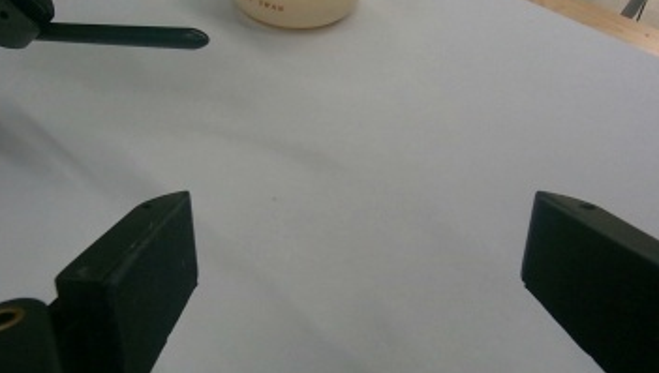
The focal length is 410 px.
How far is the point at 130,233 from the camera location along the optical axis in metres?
0.076

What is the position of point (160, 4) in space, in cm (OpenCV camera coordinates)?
(-12.7, -13.7, 30.4)

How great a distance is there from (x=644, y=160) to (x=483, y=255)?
136 mm

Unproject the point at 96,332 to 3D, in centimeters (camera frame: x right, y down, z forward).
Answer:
(-3.7, 2.3, 6.4)

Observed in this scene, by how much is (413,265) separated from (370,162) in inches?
2.51

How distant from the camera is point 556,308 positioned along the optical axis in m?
0.088

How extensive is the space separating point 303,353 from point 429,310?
0.057 m

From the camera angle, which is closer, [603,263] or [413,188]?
[603,263]

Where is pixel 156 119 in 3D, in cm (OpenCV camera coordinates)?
(-9.8, -3.8, 23.0)

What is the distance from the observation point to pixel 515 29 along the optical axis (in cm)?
32.7

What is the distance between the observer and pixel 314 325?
16.7cm

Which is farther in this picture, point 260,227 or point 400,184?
point 400,184

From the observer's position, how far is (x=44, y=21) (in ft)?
0.522

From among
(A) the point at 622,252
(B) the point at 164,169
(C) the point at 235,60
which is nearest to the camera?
(A) the point at 622,252

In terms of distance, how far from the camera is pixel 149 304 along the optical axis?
0.240ft

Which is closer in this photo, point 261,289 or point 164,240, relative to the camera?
point 164,240

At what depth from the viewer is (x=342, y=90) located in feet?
0.854

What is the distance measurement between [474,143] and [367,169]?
0.069 m

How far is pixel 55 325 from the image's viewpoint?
0.207ft

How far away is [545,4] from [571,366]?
36.3cm

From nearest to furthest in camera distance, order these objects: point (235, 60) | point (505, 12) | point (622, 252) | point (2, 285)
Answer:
1. point (622, 252)
2. point (2, 285)
3. point (235, 60)
4. point (505, 12)

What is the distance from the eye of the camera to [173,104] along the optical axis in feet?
0.783

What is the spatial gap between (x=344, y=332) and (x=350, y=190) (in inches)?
2.90
